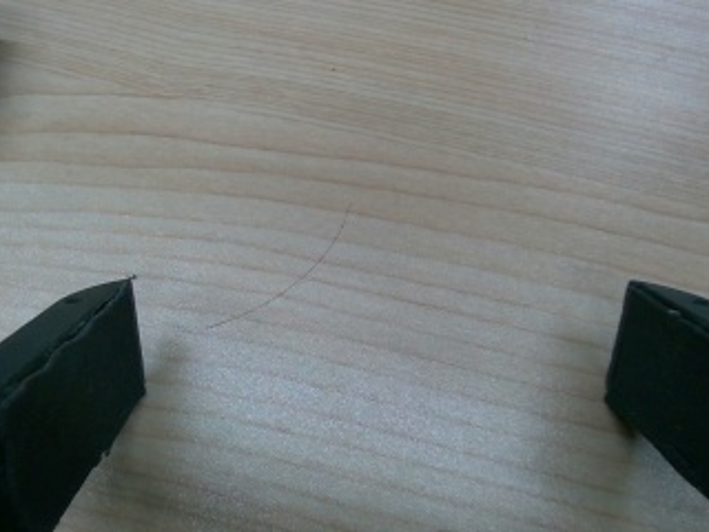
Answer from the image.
1. What's the distance to the spot at (393, 233) from the camera position (cm)? Roughly is fine.
11
2. i need the depth for the spot at (49, 497)
Report lengths in cm. Roughly is fine.
6
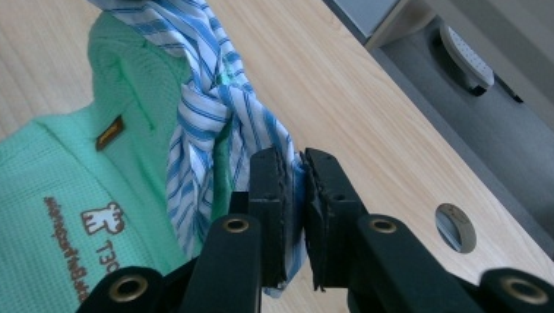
3. What's the distance to the spot at (544, 185) from the camera position (cm)? Roughly is fine.
138
4. i need the depth for the spot at (448, 113)
Report lengths in cm. Roughly is fine.
137
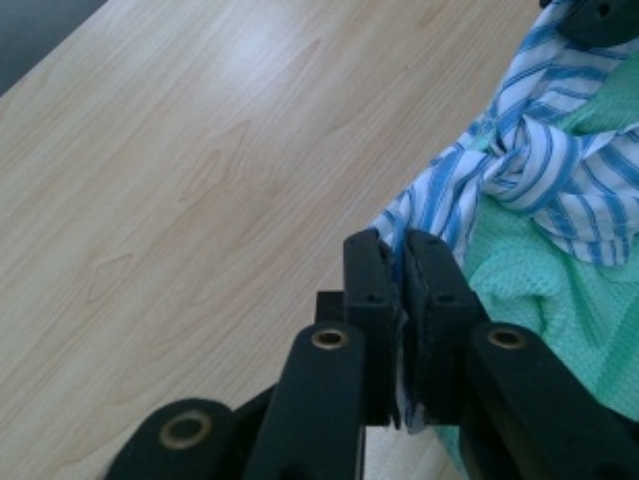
5. What's the distance to the spot at (342, 42) from the camera position (cm)? Roughly is fine.
28
6. i need the depth for the spot at (633, 303)
Report lengths in cm. Roughly is fine.
15
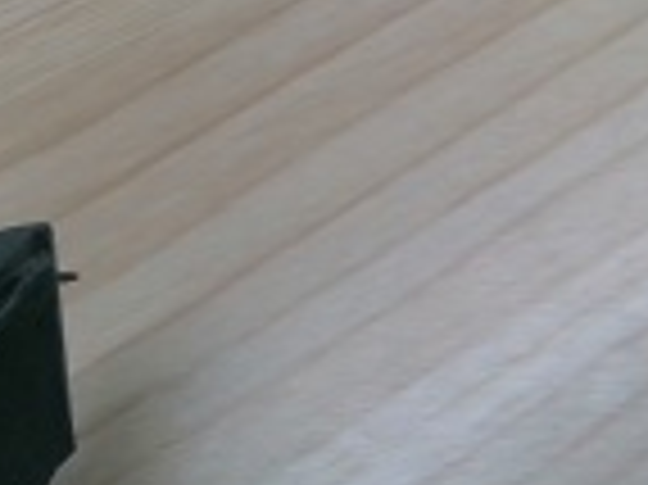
7. What's the distance to the spot at (491, 20) from the camera position (cm)? Roughly is fine.
13
8. i need the depth for the spot at (92, 65)
Report lengths in cm. Roughly is fine.
13
